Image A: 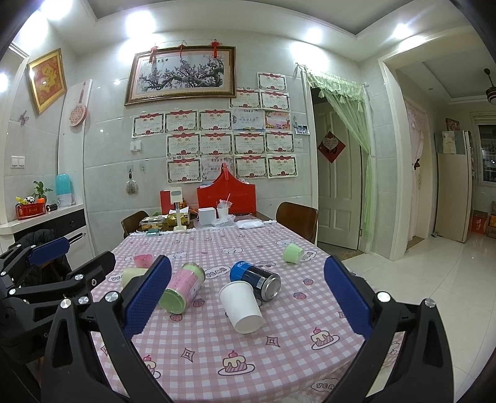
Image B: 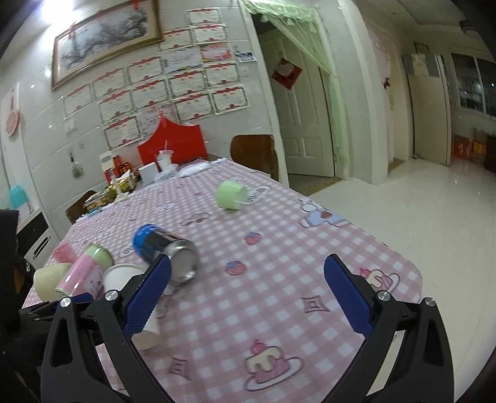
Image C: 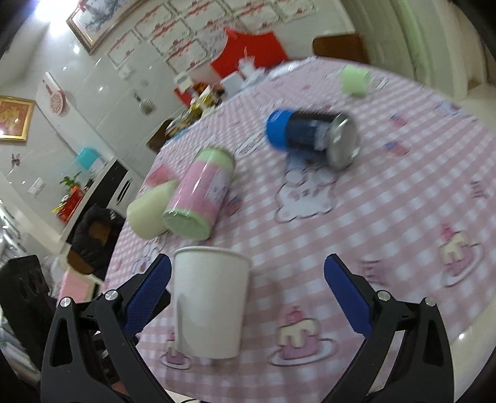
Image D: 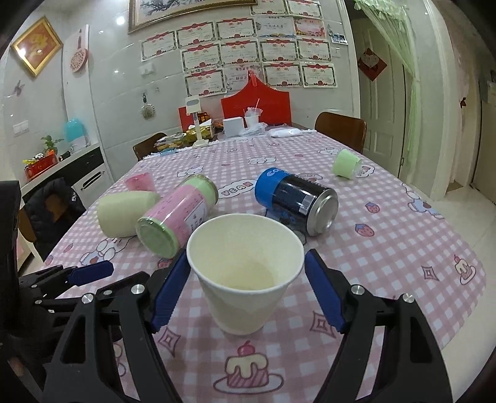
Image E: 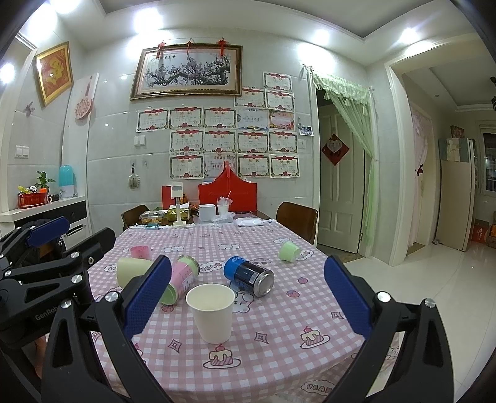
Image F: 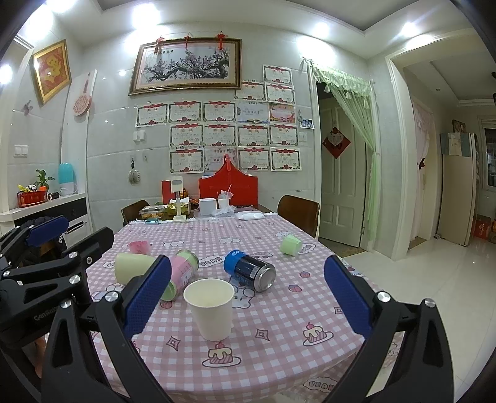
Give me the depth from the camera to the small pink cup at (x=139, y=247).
The photo places the small pink cup at (x=139, y=247) at a depth of 46.5 centimetres.

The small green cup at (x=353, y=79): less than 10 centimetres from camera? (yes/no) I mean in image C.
No.

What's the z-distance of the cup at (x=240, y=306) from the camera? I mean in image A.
The distance between the lens and the cup at (x=240, y=306) is 30.1 centimetres.

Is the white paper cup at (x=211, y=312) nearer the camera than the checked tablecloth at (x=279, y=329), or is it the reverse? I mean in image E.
Between the checked tablecloth at (x=279, y=329) and the white paper cup at (x=211, y=312), the nearer to the camera turns out to be the white paper cup.

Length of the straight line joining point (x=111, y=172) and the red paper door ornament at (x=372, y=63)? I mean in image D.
Going straight from point (x=111, y=172) to the red paper door ornament at (x=372, y=63) covers 295.0 centimetres.

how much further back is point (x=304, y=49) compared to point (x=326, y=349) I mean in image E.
The camera's distance to point (x=304, y=49) is greater than its distance to point (x=326, y=349) by 131.2 centimetres.

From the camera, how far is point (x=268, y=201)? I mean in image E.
Point (x=268, y=201) is at a depth of 164.8 centimetres.

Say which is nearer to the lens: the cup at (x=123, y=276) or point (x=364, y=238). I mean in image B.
When the cup at (x=123, y=276) and point (x=364, y=238) are compared by distance to the camera, the closer is the cup at (x=123, y=276).

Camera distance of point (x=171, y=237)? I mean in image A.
The photo places point (x=171, y=237) at a depth of 87.8 centimetres.

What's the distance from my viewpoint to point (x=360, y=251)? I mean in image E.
The depth of point (x=360, y=251) is 213.3 centimetres.

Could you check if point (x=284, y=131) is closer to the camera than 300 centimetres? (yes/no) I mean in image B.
Yes.

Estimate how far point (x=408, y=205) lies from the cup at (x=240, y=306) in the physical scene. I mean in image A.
Between the cup at (x=240, y=306) and point (x=408, y=205), the distance is 232.9 centimetres.

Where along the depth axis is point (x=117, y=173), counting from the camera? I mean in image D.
The depth at point (x=117, y=173) is 137.8 centimetres.

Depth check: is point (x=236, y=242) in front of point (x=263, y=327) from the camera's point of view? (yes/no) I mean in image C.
No.

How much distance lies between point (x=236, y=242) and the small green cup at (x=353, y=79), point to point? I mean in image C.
The vector from point (x=236, y=242) to the small green cup at (x=353, y=79) has a length of 33.1 centimetres.

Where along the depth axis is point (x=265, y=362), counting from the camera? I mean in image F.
Measured from the camera, point (x=265, y=362) is 20.1 centimetres away.

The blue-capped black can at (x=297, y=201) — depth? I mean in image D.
From the lens, the blue-capped black can at (x=297, y=201) is about 22.7 centimetres away.

